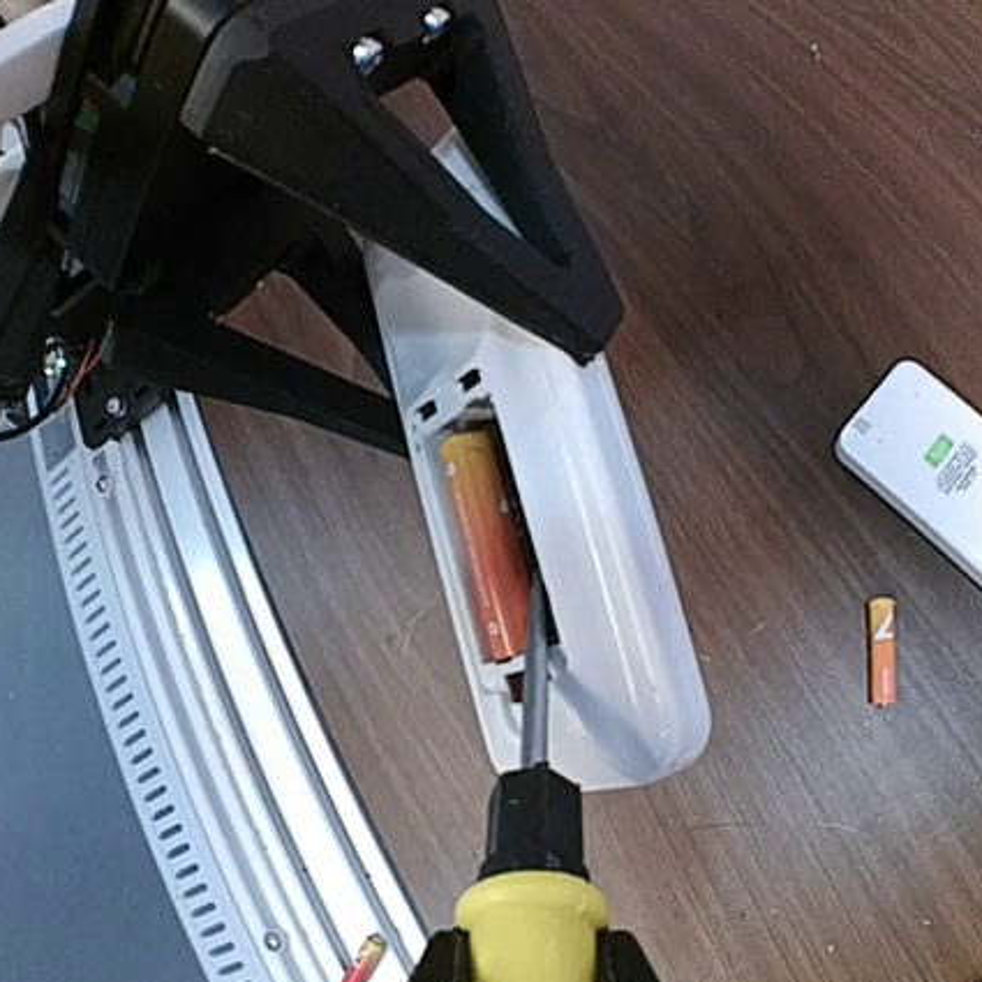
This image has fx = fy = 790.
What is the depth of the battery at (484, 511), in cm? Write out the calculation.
Real size ≈ 4.3 cm
Edges: (467, 430), (515, 657)
Size in the image = √((515 − 467)² + (657 − 430)²) = 232 px
Distance = focal length × real size ÷ size in the image = 790 × 4.3 ÷ 232 = 14.6 cm
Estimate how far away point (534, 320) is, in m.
0.125
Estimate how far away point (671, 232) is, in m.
0.362
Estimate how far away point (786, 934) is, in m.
0.285
